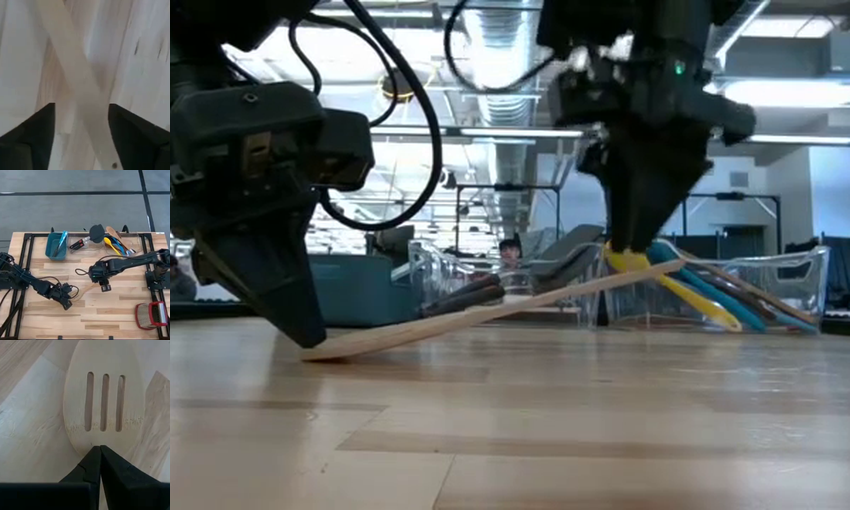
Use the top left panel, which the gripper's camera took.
What forward distance along the gripper's pointing direction separates the fingertips from the raised handle @ (72, 70)?
3.0 inches more.
The gripper should point straight at the raised handle @ (72, 70). How far must it move in each in-plane direction?
Roughly 0.2 inches to the left and 0.1 inches up.
